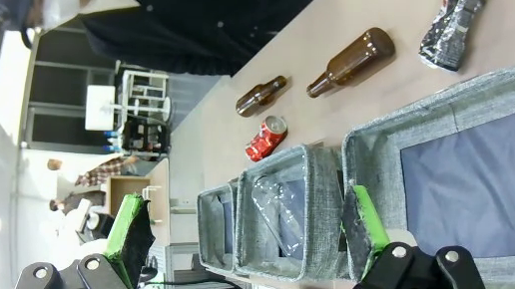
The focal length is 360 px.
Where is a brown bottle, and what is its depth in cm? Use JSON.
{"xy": [372, 47], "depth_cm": 50.0}
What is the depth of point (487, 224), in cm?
33.6
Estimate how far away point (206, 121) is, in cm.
128.4
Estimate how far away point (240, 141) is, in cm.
100.8
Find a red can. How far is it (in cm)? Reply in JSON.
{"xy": [272, 133], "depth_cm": 78.1}
